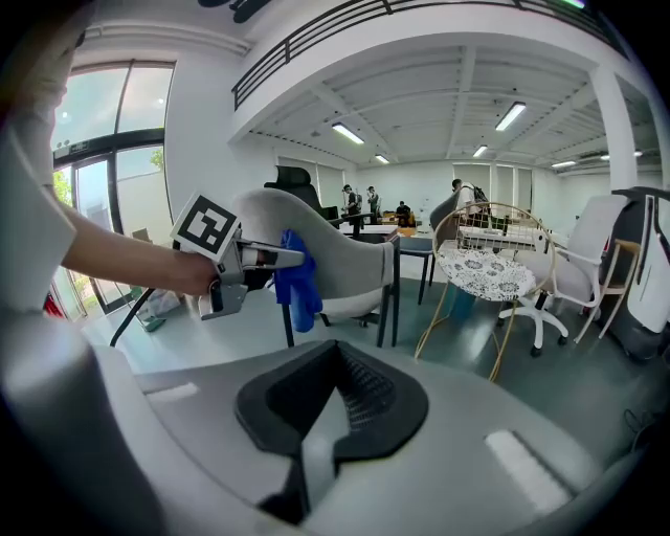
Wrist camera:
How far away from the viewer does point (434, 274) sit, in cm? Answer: Roughly 149 cm.
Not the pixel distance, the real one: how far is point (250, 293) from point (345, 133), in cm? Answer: About 329 cm.
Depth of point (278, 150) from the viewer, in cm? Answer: 318 cm, roughly.
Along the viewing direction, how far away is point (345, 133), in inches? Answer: Approximately 102 in.
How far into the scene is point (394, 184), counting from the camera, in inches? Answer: Roughly 194 in from the viewpoint.
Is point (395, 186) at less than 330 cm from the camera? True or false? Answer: False.
